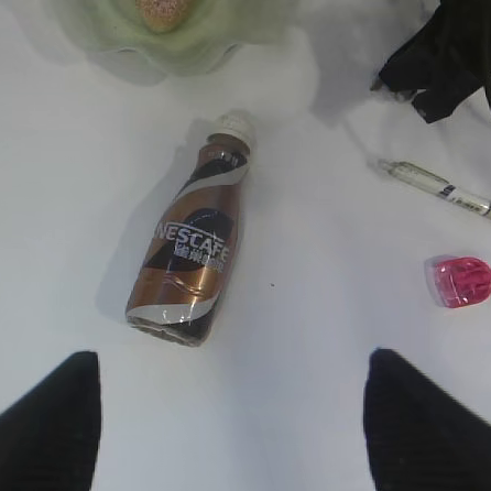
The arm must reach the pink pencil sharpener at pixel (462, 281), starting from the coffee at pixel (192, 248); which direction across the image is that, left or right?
right
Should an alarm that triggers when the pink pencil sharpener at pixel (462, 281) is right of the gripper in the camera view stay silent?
no
